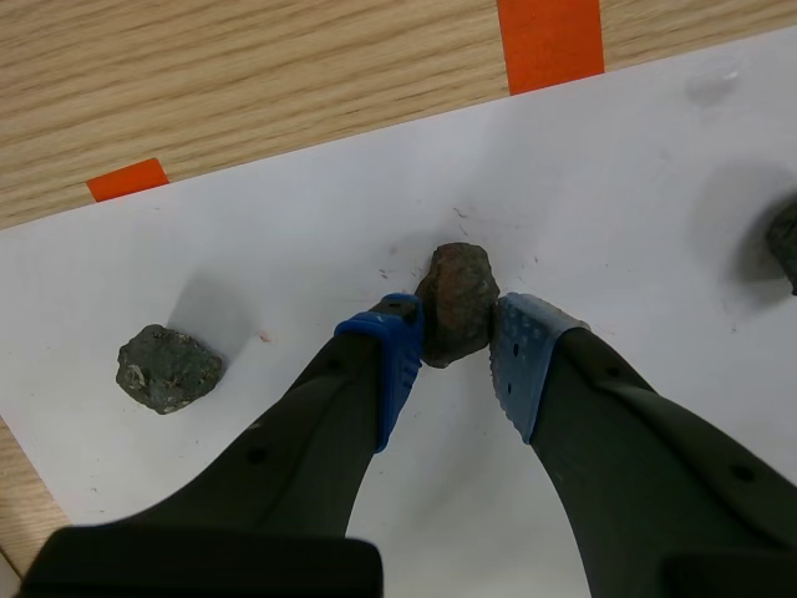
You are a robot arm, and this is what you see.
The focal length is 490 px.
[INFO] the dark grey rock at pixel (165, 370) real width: 2.3 centimeters.
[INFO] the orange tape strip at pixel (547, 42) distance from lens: 10.3 centimeters.
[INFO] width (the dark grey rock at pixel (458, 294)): 1.9 centimeters.
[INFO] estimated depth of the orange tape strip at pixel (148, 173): 11.7 centimeters.
